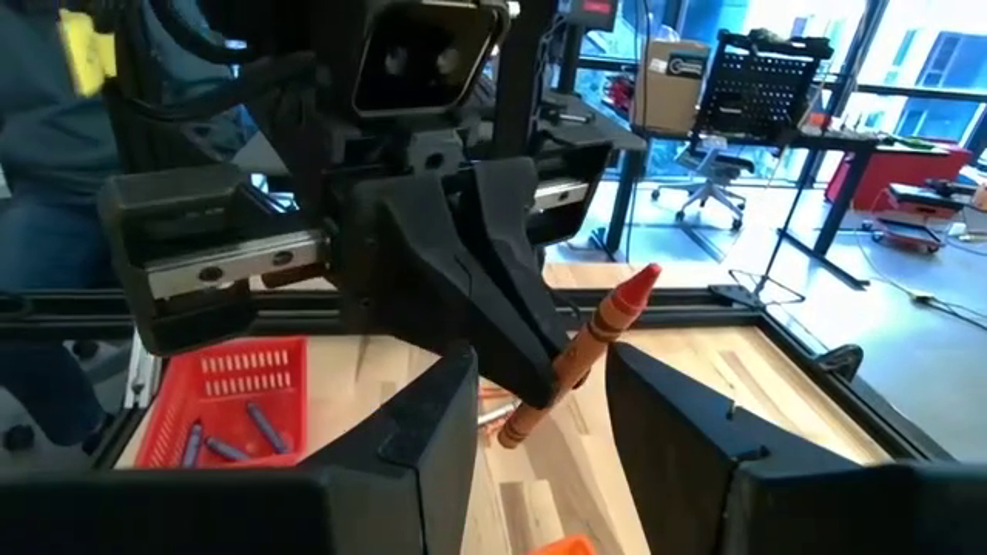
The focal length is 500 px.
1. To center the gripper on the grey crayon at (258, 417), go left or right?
Hmm, left.
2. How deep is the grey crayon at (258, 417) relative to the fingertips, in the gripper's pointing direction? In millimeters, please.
It's 287 millimeters.
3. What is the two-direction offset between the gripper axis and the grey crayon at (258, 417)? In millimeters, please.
Shift 237 millimeters left and 226 millimeters down.
